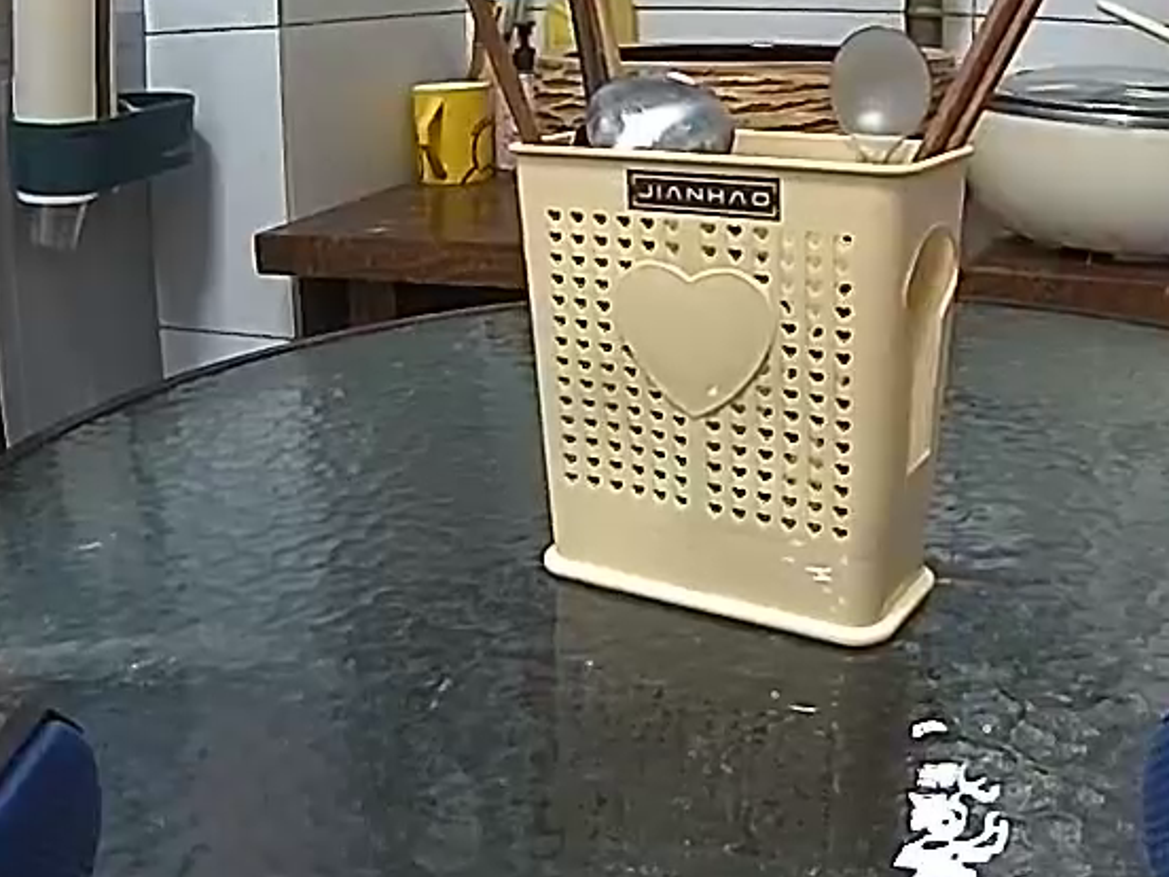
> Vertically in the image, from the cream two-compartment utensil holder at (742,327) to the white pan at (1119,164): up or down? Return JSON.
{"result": "up"}
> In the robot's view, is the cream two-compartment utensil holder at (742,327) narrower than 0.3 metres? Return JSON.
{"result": true}
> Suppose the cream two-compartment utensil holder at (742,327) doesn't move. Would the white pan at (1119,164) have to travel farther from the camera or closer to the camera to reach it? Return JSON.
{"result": "closer"}
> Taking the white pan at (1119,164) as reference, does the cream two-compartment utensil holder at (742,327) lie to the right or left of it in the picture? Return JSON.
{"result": "left"}
